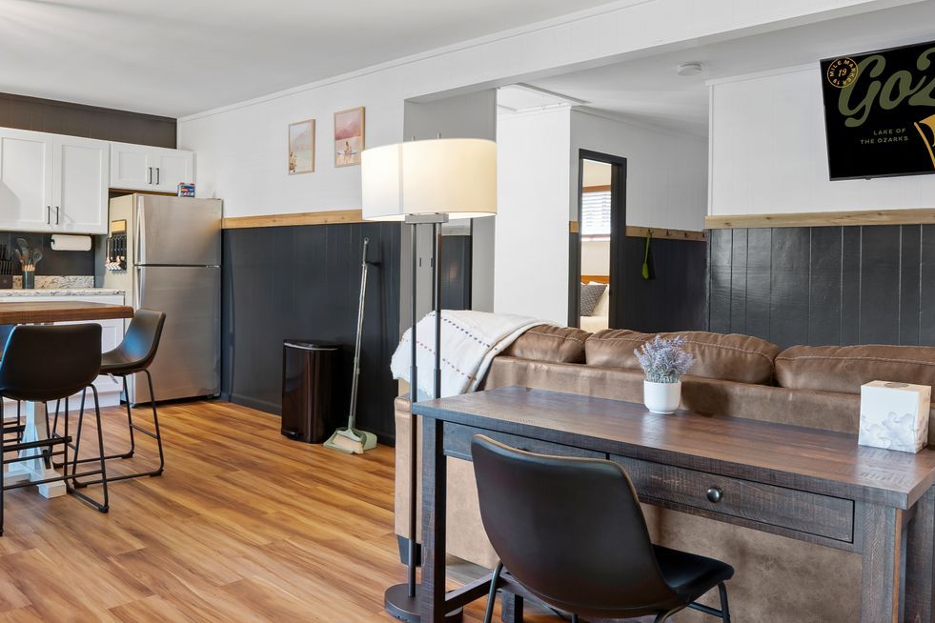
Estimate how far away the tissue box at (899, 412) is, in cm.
184.9
